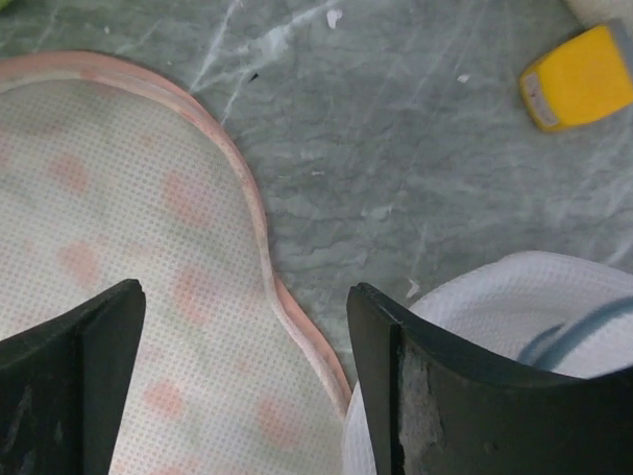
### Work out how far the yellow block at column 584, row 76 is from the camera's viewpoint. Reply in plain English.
Judging by eye, the yellow block at column 584, row 76 is 226 millimeters from the camera.

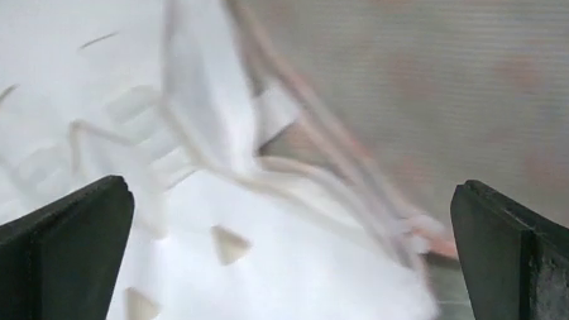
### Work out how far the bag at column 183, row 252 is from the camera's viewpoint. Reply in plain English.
Judging by eye, the bag at column 183, row 252 is 249 millimeters from the camera.

